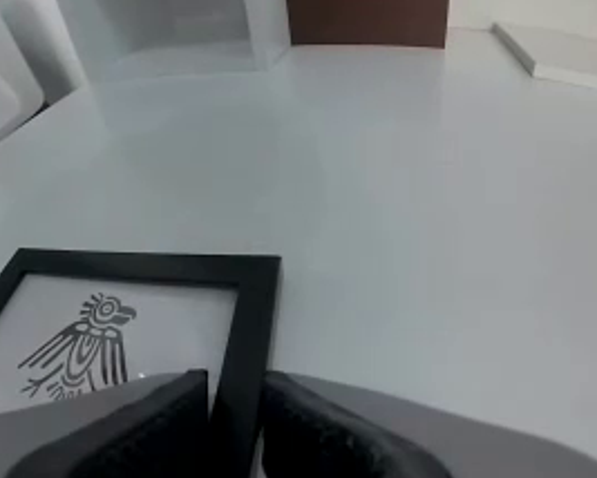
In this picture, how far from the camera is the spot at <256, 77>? Around 34.4cm.
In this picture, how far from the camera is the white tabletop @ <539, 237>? Around 16.9cm.
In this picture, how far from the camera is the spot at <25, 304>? Around 13.1cm.
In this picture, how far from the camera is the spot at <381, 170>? Around 21.5cm.
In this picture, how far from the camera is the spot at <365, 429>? Around 7.4cm.
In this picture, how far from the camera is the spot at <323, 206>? Around 19.6cm.
